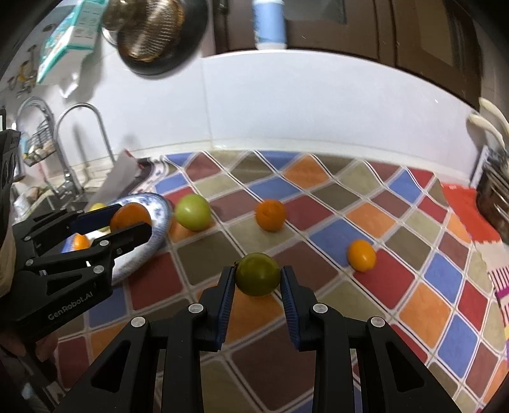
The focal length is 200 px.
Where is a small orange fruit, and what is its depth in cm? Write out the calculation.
Position in the image: (271, 213)
Edges: (270, 199), (270, 231)
Size in the image = 231 - 199 = 32 px
Real size ≈ 4.0 cm
Distance from the camera = focal length * real size / size in the image = 200 * 4.0 / 32 = 25.0 cm
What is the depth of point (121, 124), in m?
0.38
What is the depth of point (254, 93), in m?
0.32
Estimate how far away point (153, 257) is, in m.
0.23
